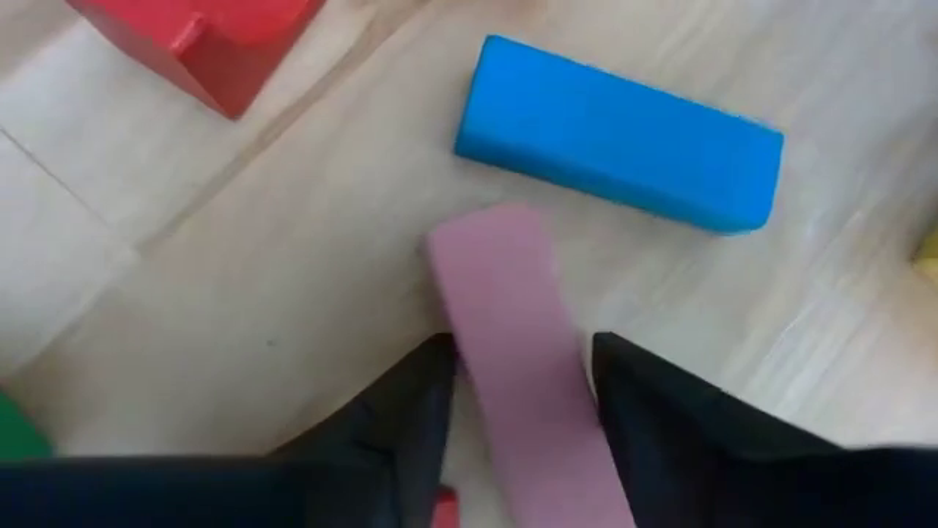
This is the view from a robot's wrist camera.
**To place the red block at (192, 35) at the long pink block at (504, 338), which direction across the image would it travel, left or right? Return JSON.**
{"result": "right"}

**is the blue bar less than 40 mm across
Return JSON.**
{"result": true}

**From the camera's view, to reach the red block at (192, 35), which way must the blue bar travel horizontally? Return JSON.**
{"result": "left"}

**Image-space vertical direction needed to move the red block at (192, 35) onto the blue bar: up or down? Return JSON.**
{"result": "down"}

